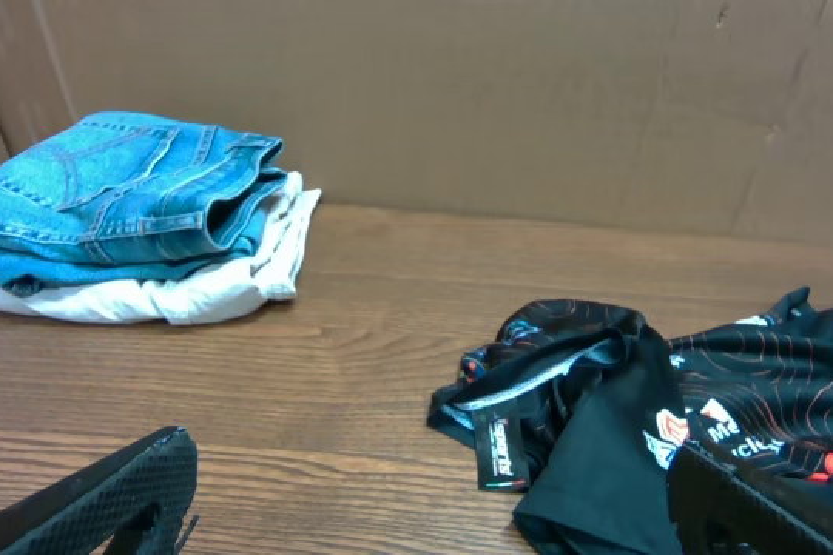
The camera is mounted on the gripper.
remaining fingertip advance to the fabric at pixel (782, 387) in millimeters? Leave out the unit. 209
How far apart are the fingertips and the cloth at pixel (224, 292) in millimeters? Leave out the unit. 324
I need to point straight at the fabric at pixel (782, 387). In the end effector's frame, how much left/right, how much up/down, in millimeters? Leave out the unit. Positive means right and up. (+242, -149)
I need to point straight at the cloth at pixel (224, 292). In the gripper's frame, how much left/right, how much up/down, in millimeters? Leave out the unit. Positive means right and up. (-160, -102)
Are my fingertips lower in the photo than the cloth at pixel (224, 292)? yes
